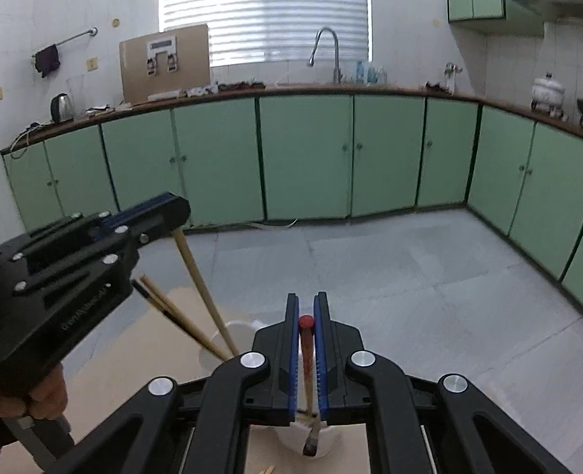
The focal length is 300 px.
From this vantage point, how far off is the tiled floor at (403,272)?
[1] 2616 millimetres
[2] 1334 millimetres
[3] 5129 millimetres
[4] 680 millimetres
2
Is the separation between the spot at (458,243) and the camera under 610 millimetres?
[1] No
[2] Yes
1
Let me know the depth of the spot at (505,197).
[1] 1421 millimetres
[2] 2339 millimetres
1
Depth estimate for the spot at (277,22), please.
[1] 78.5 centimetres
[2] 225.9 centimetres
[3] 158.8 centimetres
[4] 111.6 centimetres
3
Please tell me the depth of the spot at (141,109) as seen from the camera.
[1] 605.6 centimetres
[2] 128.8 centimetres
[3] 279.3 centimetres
2
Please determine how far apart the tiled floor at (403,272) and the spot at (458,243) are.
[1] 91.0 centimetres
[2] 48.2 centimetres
2
